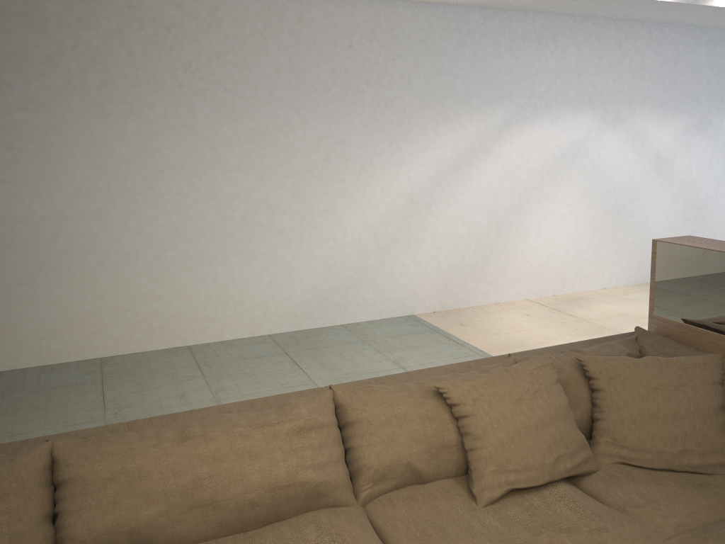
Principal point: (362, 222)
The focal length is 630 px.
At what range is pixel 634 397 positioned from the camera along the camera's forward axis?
205 centimetres

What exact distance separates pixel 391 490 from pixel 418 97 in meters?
3.61

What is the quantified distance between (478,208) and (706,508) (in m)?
3.67

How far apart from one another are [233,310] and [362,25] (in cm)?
234

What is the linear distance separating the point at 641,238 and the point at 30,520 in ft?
19.2

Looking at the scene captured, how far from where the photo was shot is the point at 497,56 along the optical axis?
5.23 m

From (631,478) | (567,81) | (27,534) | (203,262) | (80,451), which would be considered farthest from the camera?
(567,81)

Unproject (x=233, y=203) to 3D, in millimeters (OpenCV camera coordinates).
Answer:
(-922, -137, 4490)

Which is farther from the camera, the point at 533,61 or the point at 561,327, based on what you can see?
the point at 533,61

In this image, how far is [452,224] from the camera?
5.24 meters

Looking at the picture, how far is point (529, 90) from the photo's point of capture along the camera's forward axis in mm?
5399

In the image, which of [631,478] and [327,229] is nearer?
[631,478]

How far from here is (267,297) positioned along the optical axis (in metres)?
4.67

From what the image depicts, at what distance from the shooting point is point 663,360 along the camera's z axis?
2.11 m

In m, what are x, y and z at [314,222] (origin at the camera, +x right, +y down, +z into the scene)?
(-0.37, 0.00, 4.75)

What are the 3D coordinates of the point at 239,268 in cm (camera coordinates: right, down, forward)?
(-90, 34, 456)

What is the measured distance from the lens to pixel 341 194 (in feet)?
15.8

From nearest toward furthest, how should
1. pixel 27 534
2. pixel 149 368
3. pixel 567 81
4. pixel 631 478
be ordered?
pixel 27 534 < pixel 631 478 < pixel 149 368 < pixel 567 81

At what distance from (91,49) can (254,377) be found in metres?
2.33

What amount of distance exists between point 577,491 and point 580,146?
170 inches

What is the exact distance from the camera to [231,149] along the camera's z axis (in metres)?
4.44

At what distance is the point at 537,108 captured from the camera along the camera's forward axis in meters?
5.46

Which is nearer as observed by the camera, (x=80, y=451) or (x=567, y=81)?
(x=80, y=451)
